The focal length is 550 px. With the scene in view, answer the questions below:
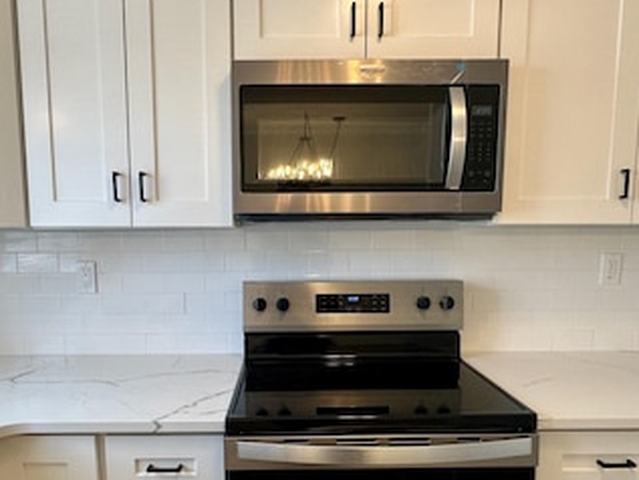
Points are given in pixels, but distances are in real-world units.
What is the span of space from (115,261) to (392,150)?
108 cm

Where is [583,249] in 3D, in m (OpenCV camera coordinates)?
(0.97, 0.05, 2.12)

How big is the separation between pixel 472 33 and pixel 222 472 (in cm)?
146

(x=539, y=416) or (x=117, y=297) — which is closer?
(x=539, y=416)

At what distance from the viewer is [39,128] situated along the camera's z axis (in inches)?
66.7

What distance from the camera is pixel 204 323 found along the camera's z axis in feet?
6.65

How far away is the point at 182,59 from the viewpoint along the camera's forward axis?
1705 millimetres

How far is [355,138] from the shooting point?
5.45 ft

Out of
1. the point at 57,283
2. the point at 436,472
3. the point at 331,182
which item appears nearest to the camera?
the point at 436,472

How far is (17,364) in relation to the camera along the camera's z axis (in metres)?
1.90

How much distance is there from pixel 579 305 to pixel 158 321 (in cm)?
159

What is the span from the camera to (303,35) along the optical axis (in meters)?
1.72

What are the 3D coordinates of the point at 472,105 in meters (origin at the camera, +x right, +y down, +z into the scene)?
(0.43, -0.37, 1.66)

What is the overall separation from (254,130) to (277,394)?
30.6 inches

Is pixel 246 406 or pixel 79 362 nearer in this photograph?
pixel 246 406

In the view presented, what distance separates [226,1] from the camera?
1.69 m

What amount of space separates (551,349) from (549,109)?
0.90 meters

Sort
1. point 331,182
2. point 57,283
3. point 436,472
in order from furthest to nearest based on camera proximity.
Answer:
point 57,283
point 331,182
point 436,472

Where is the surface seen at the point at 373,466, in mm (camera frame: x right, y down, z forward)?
(132, 571, 1337)

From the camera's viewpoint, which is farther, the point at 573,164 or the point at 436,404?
the point at 573,164

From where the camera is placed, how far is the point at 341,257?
80.0 inches

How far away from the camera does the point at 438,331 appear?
2.00 m

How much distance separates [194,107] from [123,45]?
274 millimetres
